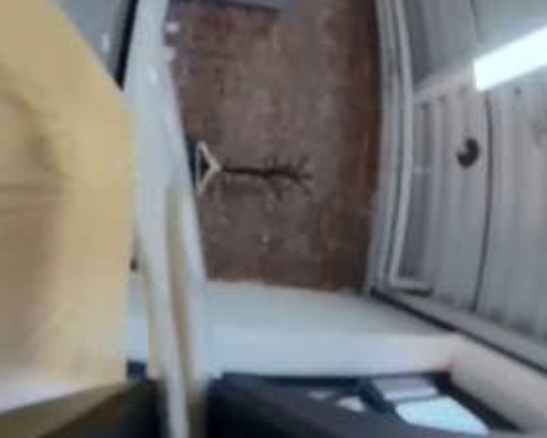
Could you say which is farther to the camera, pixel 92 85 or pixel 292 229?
pixel 292 229

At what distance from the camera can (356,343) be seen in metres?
1.664

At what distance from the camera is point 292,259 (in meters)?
2.772

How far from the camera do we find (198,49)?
8.173ft

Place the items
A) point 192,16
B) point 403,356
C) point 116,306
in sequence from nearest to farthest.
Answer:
point 116,306
point 403,356
point 192,16

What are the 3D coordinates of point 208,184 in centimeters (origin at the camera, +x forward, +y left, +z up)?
(253.0, 56.3, 30.6)

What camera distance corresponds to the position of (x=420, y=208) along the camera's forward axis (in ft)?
9.532

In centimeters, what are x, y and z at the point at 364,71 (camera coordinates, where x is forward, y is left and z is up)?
(297.9, -99.0, 150.3)

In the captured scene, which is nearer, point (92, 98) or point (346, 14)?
point (92, 98)

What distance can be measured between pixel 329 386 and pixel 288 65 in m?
2.679

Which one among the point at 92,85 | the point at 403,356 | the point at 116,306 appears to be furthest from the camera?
the point at 403,356

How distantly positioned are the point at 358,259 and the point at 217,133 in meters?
1.808

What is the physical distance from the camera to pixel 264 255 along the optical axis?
2691 mm

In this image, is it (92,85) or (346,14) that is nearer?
(92,85)

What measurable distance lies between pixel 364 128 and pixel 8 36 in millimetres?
3174

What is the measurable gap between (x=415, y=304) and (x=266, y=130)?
199.0 centimetres

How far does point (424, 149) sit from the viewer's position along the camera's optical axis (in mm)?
2905

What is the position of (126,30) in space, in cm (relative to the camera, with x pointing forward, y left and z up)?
(225.7, 126.2, 182.3)

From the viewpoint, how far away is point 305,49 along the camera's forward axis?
2.796m

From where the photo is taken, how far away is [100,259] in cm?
26.5

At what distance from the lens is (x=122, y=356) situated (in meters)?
0.382

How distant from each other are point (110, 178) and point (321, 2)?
11.402 ft

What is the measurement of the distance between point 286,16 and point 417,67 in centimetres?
145.6
